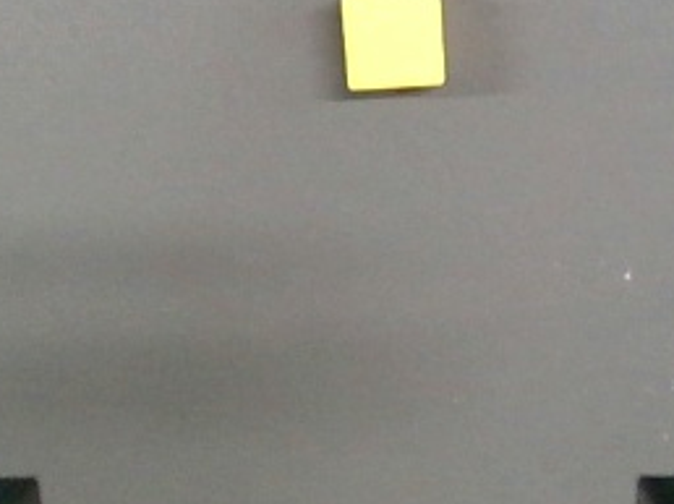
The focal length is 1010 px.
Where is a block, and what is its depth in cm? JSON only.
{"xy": [393, 22], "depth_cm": 50.8}
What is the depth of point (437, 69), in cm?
51.2
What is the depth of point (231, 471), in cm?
60.7
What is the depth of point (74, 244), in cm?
58.5
